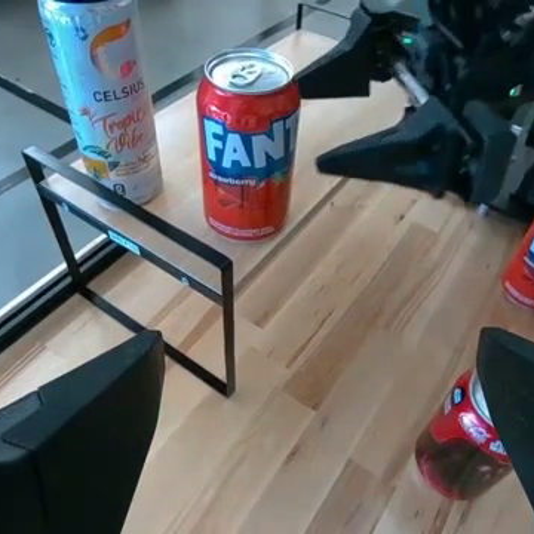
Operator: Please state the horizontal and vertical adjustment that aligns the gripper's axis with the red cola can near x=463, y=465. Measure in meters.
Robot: 0.12m to the right, 0.19m down
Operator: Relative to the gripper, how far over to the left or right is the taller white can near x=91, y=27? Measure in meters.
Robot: 0.12m to the left
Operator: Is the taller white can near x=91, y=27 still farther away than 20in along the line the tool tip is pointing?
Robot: No
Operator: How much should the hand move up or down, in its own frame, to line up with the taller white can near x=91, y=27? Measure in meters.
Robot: 0.09m up
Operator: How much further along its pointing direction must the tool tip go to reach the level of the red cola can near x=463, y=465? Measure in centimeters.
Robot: 18cm
